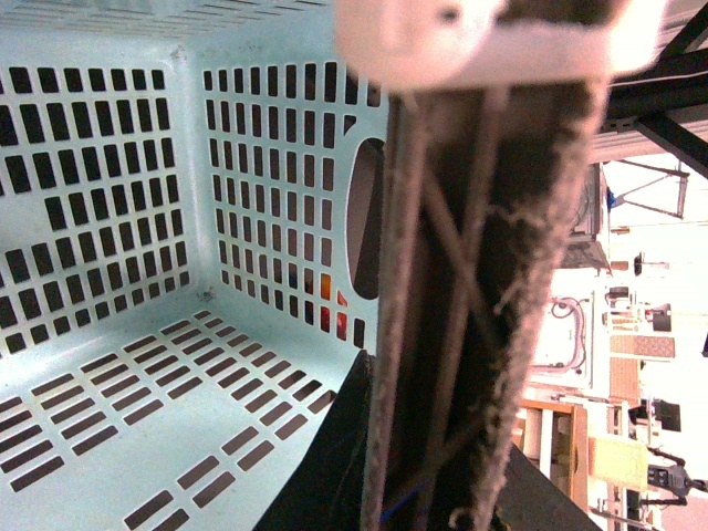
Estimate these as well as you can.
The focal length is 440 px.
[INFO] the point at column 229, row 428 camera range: 277 millimetres
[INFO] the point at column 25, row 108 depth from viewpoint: 252 millimetres
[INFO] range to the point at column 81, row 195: 289 millimetres
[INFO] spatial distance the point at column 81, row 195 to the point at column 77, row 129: 42 millimetres
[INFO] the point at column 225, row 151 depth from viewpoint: 323 millimetres
